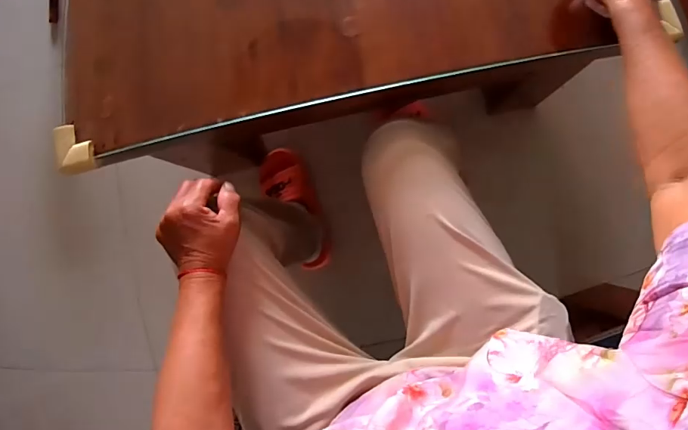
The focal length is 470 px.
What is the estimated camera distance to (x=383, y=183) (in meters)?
0.504

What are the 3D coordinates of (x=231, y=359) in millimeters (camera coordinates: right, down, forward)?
(-128, 163, 493)

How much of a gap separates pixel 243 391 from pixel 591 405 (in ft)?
1.211

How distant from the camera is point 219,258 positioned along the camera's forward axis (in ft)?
1.543

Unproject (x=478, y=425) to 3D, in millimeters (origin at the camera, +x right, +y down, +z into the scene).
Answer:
(85, 148, 287)

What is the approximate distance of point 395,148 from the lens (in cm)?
49.2

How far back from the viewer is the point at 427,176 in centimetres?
48.4

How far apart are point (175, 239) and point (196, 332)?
0.104m

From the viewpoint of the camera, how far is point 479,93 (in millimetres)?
976

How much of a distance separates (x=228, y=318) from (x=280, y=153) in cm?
53.0

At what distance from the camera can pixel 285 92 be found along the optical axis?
0.487 m

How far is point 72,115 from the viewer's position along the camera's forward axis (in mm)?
505

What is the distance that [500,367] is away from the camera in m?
0.364

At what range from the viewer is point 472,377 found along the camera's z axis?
35.2 cm

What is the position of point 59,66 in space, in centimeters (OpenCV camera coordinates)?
(-37.9, -17.2, 50.0)
